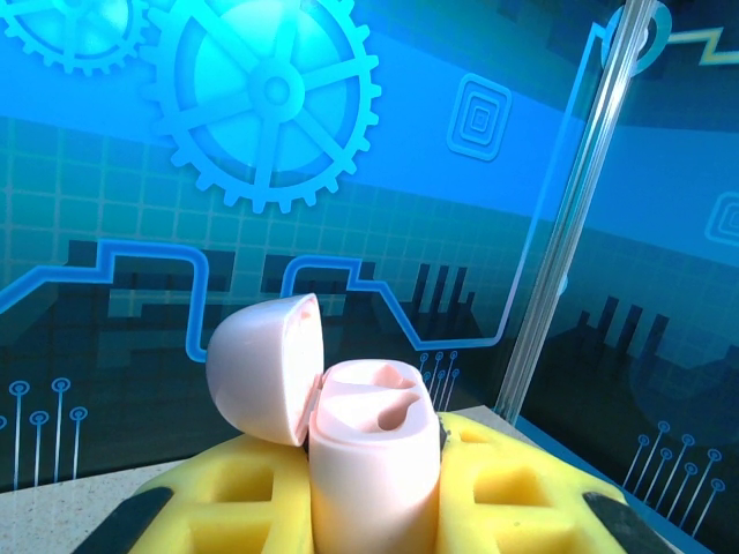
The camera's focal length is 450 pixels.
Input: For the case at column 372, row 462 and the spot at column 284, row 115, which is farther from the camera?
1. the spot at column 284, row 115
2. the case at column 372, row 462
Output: 1
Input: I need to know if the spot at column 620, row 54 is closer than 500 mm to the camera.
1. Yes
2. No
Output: 2
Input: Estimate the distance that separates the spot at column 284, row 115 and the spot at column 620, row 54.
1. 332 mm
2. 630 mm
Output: 2
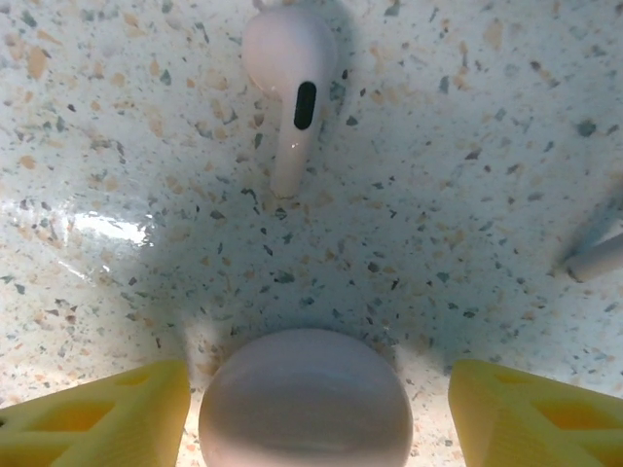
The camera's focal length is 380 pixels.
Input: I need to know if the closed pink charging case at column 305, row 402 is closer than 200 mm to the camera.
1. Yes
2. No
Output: 1
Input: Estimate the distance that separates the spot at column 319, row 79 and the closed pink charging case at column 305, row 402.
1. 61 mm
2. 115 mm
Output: 1
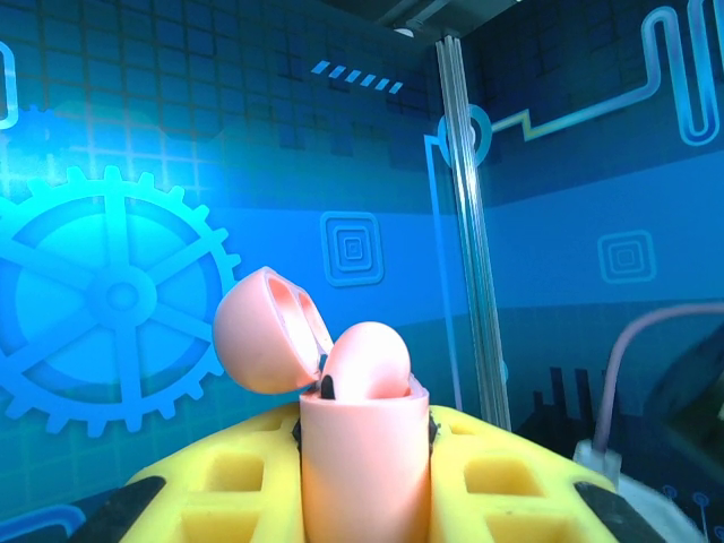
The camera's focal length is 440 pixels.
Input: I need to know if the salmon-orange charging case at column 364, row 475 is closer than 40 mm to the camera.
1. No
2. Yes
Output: 1
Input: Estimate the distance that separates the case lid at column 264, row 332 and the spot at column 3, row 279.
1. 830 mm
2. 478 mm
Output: 2
